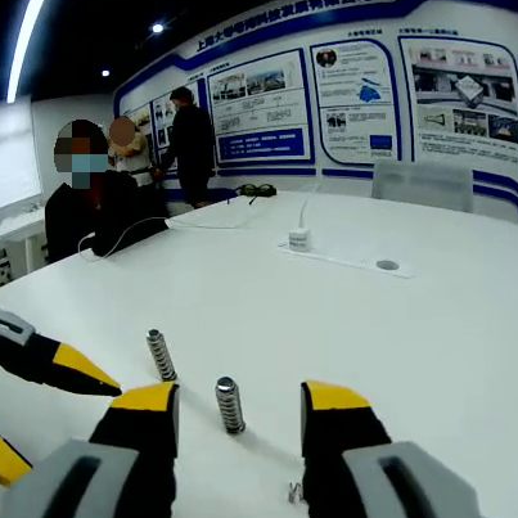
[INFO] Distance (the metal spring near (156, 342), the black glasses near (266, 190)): 93 centimetres
